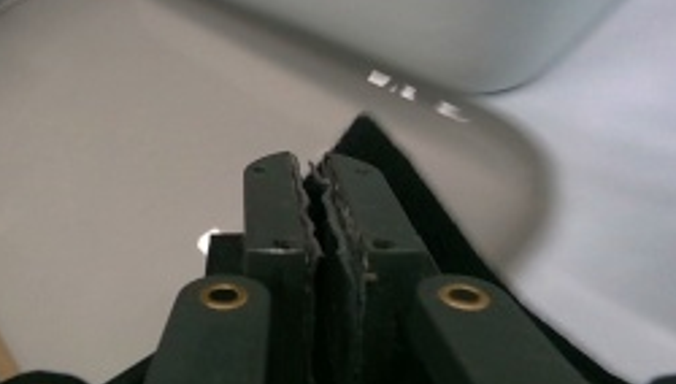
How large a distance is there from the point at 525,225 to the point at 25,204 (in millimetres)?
178

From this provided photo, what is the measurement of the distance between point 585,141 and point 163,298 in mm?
145

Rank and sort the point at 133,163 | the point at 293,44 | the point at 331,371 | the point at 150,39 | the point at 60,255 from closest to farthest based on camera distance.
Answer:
1. the point at 331,371
2. the point at 60,255
3. the point at 133,163
4. the point at 293,44
5. the point at 150,39

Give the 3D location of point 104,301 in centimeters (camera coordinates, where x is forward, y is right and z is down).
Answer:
(18.3, -7.6, 3.6)

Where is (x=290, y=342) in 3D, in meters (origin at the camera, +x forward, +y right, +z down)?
(0.081, -0.007, 0.020)

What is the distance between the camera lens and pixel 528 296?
6.69 inches

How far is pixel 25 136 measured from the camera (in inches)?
9.44

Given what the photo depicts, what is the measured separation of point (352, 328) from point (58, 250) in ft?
0.51

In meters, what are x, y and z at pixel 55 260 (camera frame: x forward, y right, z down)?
(0.196, -0.099, 0.024)

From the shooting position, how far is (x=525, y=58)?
20.8cm

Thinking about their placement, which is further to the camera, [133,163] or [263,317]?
[133,163]

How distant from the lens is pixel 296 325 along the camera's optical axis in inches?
3.17

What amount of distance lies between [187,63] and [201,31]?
0.02 metres

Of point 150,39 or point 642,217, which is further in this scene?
point 150,39

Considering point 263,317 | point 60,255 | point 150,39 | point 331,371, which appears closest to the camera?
point 263,317

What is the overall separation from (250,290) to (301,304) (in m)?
0.01

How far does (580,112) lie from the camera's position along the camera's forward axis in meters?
0.21

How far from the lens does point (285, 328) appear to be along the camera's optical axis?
0.263ft

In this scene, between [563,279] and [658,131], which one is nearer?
[563,279]

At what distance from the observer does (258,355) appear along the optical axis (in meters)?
0.06

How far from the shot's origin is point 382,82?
0.753 ft

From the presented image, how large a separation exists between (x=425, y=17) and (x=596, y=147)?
6.8 cm

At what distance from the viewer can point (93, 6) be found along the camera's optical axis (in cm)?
30.2
